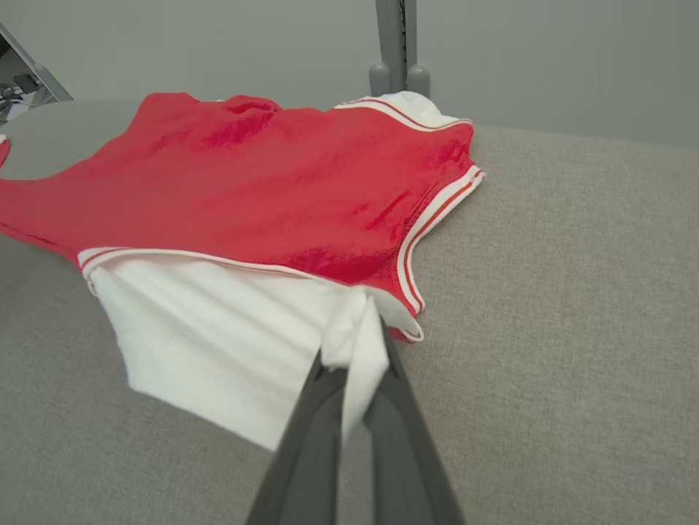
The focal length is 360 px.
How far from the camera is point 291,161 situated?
0.327m

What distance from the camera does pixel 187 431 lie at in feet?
0.743

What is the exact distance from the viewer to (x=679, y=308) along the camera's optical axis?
0.225 meters

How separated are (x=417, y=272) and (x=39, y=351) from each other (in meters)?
0.309

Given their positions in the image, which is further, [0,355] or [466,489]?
[0,355]

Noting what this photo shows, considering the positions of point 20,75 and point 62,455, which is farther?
point 20,75

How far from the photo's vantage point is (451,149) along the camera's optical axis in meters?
0.322

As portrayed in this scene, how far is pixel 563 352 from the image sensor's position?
219 millimetres

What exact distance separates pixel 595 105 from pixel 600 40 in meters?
0.100

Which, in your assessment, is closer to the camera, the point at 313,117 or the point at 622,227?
the point at 622,227

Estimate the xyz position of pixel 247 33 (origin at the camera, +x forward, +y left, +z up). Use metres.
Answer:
(0.690, 0.190, 0.421)

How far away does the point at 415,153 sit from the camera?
1.052ft

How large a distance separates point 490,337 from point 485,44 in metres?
0.517

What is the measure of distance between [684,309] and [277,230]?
0.281 m

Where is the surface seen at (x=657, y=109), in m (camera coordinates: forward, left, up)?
(0.538, -0.461, 0.230)

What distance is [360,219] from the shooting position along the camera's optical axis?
27.0 centimetres

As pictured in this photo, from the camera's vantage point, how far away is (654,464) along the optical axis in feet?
0.592
